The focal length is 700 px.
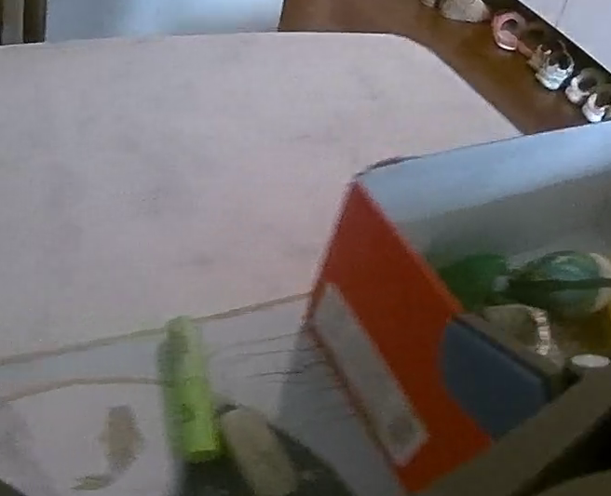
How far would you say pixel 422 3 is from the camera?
2580 millimetres

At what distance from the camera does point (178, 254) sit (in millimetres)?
418

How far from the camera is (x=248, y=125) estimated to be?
519 mm

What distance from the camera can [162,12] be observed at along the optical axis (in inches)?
52.42

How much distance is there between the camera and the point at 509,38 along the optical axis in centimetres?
240.0

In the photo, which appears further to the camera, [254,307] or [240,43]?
[240,43]

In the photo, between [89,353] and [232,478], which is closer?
[232,478]

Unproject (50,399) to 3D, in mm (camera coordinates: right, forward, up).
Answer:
(-126, 329, -79)

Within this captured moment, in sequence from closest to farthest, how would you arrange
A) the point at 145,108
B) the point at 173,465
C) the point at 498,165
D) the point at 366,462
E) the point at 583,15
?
1. the point at 173,465
2. the point at 366,462
3. the point at 498,165
4. the point at 145,108
5. the point at 583,15

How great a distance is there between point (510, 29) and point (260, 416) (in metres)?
2.399

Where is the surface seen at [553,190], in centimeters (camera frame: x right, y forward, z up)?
(16.7, 44.6, 3.5)

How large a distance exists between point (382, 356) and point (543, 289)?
0.380ft

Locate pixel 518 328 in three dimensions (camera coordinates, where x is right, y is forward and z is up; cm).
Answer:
(12.4, 39.1, -4.9)

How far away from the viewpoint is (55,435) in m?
0.317

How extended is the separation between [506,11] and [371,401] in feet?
8.026

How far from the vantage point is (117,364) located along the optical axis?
355 mm

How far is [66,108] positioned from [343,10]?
2.067 metres

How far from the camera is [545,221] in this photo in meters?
0.471

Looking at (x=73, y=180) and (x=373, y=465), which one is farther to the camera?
(x=73, y=180)

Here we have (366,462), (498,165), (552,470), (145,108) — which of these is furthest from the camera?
(145,108)

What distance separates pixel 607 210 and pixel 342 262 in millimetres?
277

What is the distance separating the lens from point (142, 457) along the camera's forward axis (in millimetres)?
322

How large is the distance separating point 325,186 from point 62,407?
0.807 ft
